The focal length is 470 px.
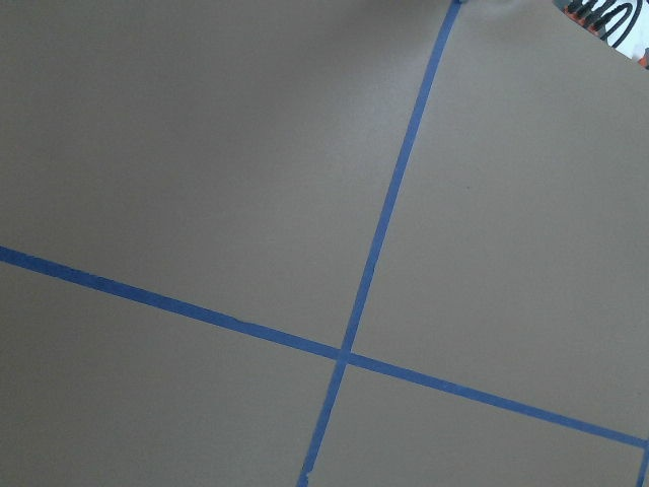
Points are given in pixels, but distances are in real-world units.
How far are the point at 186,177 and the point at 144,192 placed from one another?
0.108 feet

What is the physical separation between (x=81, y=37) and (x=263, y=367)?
0.937ft

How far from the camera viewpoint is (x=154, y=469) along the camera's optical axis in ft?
1.176

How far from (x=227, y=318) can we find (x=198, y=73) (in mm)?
194

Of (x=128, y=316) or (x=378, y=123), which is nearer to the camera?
(x=128, y=316)

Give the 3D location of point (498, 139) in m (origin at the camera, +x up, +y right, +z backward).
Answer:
(0.105, 0.170, -0.462)

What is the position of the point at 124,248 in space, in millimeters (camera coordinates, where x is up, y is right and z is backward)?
(-1, -150, -352)

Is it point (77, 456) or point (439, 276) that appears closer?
point (77, 456)

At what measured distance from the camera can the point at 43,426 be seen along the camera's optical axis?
1.096 ft

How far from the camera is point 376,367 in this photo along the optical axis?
42.0 cm

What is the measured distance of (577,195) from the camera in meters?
0.495

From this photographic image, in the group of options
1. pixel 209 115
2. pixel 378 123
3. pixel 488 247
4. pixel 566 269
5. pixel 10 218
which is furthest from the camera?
pixel 566 269

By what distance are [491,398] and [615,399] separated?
16.5cm

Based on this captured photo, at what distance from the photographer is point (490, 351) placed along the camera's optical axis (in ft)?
1.508

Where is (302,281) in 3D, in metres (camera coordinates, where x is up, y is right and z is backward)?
(-0.030, -0.019, -0.397)

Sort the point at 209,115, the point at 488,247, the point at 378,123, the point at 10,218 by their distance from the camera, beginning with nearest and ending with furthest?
the point at 10,218
the point at 209,115
the point at 378,123
the point at 488,247

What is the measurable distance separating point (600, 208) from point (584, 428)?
0.235 m

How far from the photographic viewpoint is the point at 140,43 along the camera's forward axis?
35.6 centimetres

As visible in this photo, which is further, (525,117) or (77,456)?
(525,117)

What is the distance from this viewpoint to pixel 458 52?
44.8 cm

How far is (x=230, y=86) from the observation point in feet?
1.241

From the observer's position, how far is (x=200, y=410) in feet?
1.212

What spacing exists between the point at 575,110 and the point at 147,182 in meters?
0.431
